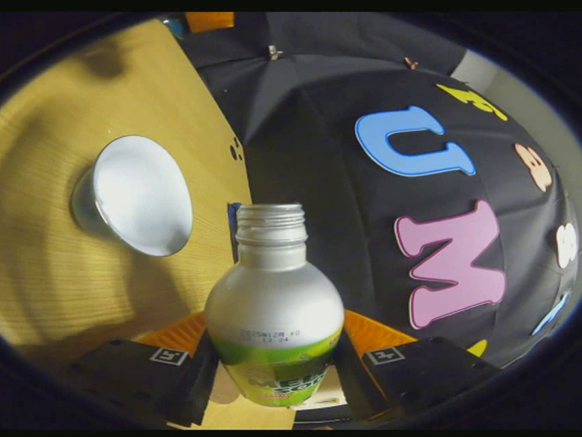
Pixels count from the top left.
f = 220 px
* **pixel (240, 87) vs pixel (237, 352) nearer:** pixel (237, 352)
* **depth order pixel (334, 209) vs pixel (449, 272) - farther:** pixel (334, 209)
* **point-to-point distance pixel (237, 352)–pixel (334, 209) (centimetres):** 55.8
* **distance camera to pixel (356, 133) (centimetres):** 63.8
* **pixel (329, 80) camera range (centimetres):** 65.6
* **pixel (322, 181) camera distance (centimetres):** 64.8
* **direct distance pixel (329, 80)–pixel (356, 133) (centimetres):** 26.9
